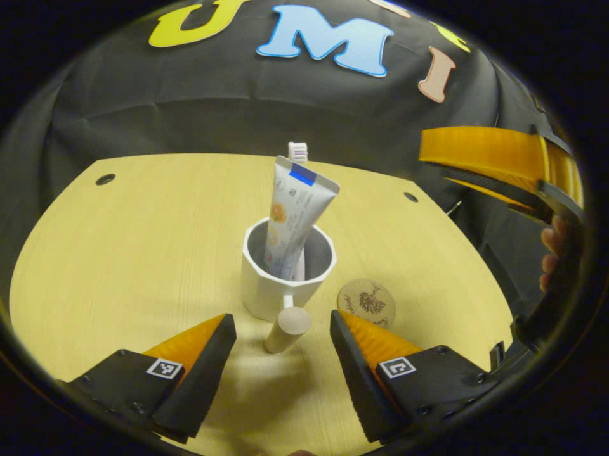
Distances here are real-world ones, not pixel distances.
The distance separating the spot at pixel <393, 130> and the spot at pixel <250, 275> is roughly 70 centimeters.
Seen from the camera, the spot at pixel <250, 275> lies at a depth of 16 centimeters.
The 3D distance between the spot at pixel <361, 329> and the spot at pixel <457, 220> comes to 92 centimeters.
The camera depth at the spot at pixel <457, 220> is 73 centimeters.
